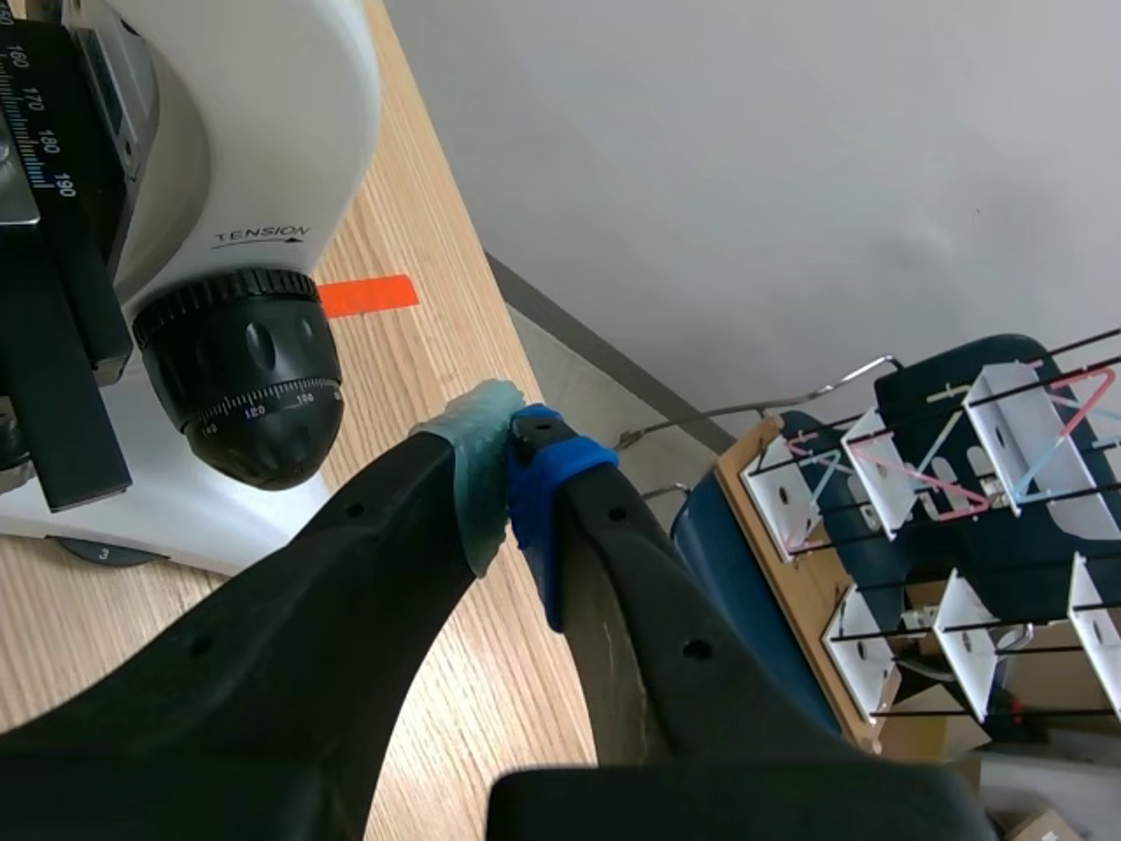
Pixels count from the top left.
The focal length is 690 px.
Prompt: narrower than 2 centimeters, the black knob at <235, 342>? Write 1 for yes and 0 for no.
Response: 0

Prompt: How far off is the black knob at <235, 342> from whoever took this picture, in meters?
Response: roughly 0.194 meters

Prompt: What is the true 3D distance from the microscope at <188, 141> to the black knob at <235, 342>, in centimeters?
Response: roughly 6.1 centimeters

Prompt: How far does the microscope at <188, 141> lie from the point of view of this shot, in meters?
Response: roughly 0.148 meters

